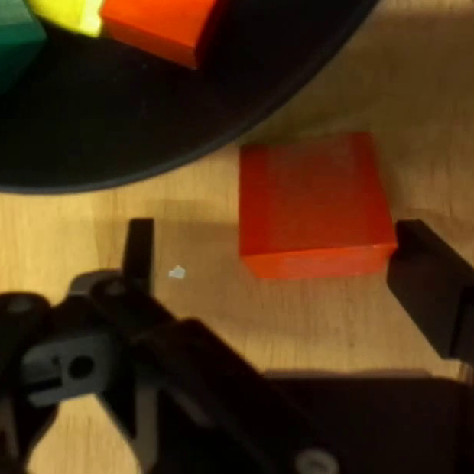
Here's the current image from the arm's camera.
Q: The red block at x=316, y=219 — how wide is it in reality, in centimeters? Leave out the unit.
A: 3.9
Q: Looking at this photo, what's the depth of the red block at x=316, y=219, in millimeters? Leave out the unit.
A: 149
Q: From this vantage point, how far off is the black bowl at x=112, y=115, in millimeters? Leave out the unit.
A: 151
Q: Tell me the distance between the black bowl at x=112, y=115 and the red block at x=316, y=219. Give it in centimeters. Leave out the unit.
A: 6.1
